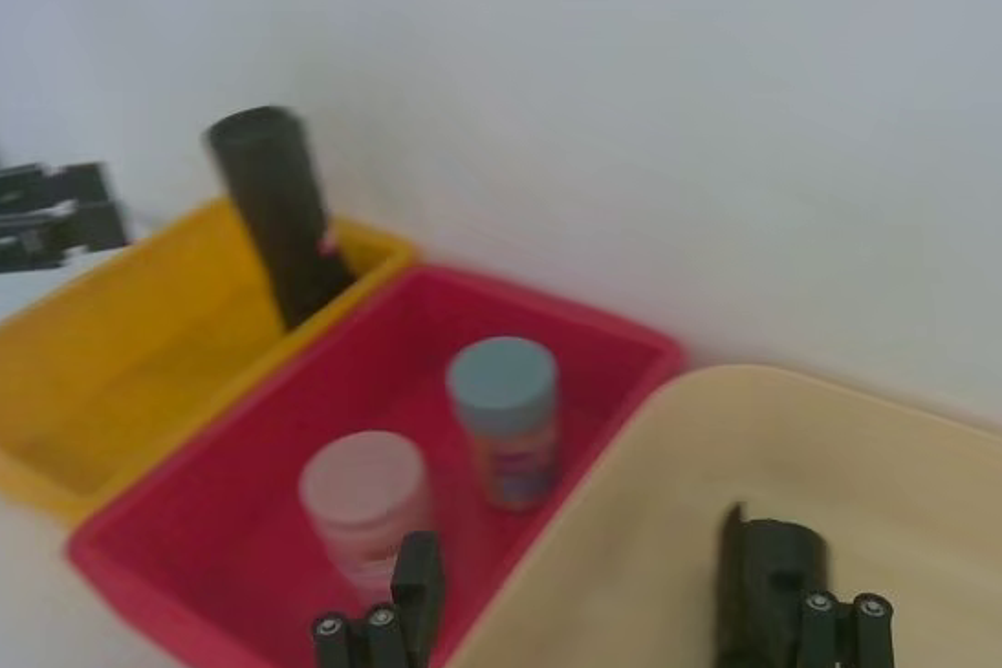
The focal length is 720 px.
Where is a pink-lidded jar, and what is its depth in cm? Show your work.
Pixel: (365, 495)
Opposite edges: (321, 539), (428, 486)
Span in pixels = sqrt((428 - 321)^2 + (539 - 486)^2) = 119 px
True span: about 4.8 cm
Depth = focal length * true span / span in pixels = 720 * 4.8 / 119 = 29.0 cm
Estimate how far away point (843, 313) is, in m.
0.327
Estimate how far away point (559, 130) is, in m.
0.357
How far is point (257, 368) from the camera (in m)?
0.371
